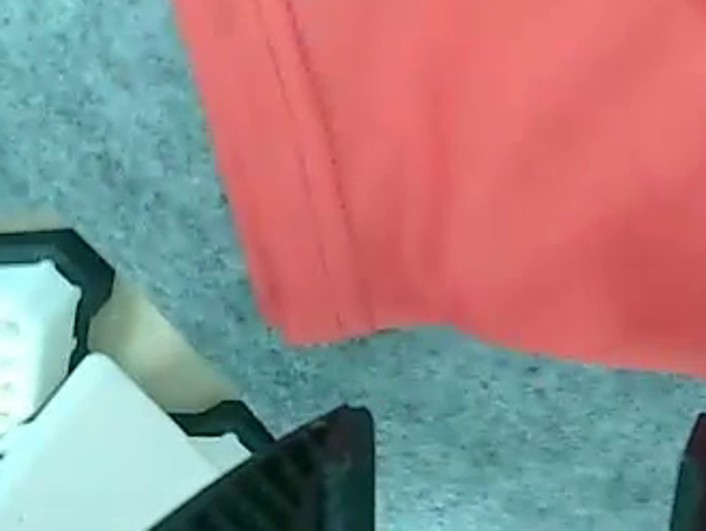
Operator: What's the depth to the surface at column 704, row 161? A rough figure will do. Answer in a sentence.
Robot: The camera is separated from the surface at column 704, row 161 by 0.16 m.
Operator: Depth of the surface at column 377, row 120 from the viewer? A rough figure will do. Answer in a sentence.
Robot: Relative to the camera, the surface at column 377, row 120 sits at a depth of 0.17 m.
Operator: Is the separation between the surface at column 523, row 206 and the camera under 0.4 m? True or false?
Robot: True.
